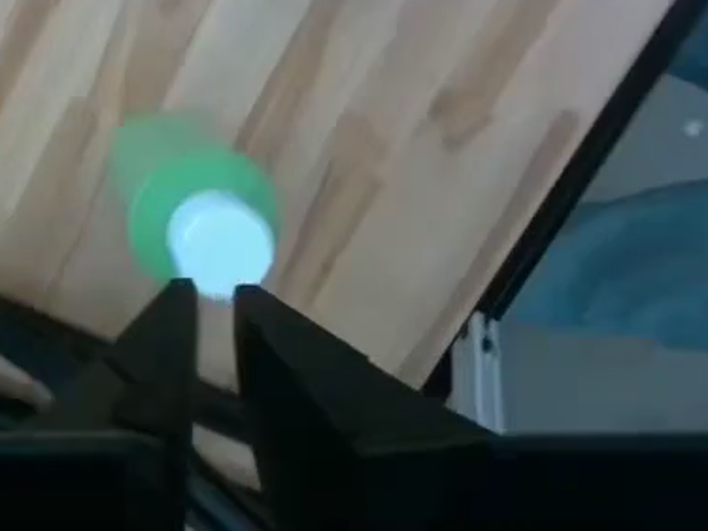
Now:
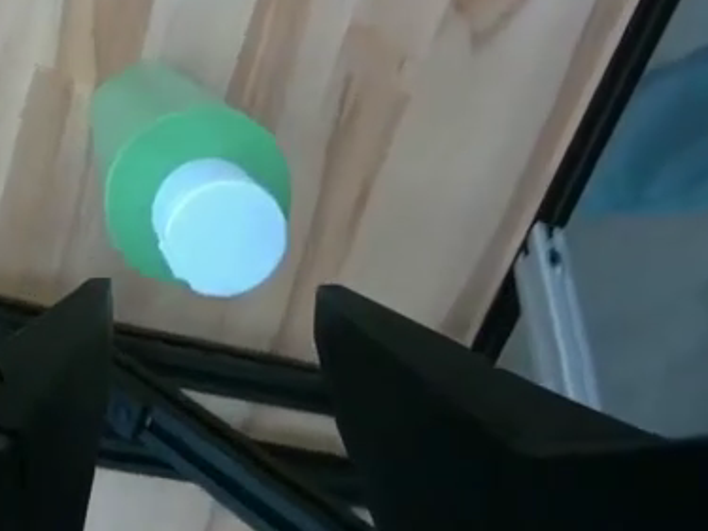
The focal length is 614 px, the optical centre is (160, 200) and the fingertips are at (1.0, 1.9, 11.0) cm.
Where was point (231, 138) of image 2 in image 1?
[241, 177]
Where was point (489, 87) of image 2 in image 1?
[452, 187]
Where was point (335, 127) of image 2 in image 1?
[315, 199]
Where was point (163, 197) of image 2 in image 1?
[180, 217]
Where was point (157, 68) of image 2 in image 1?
[177, 116]
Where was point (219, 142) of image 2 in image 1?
[232, 179]
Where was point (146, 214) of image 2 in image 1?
[162, 230]
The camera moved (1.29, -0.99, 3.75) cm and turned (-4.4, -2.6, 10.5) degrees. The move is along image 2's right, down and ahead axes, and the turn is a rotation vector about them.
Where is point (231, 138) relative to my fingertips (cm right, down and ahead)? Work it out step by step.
Match in image 1: (241, 177)
Lens distortion: small
Corrected for the turn = (241, 177) rotated by (4.4, 2.6, -10.5) degrees = (260, 112)
Shift in x = 260 − 231 = 29 px
Pixels from centre = 260 − 160 = 100 px
Depth = (focal length × move right − pixels from centre × move ahead) / shift = (614 × 1.29 − 100 × 3.75) / 29 = (792.06 − 375) / 29 = 417.06 / 29 = 14.4 cm
Right of the camera = (x − centre x) × depth / focal length = (231 − 160) × 14.4 / 614 = 1.7 cm
Down from the camera = (y − centre y) × depth / focal length = (138 − 200) × 14.4 / 614 = -1.5 cm
Offset = (right, down, depth) − fingertips = (1.7, -1.5, 14.4) − (1.0, 1.9, 11.0) = (0.7, -3.4, 3.4) cm
Between the fingers? no
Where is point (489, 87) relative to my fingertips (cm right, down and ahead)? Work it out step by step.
Match in image 1: (452, 187)
Lens distortion: small, but the point shifts too little to triangulate reliably
Depth ≈ 30.6 cm
Right of the camera ≈ 16.6 cm
Down from the camera ≈ -5.7 cm
Offset = (right, down, depth) − fingertips = (16.6, -5.7, 30.6) − (1.0, 1.9, 11.0) = (15.6, -7.6, 19.6) cm
Between the fingers? no
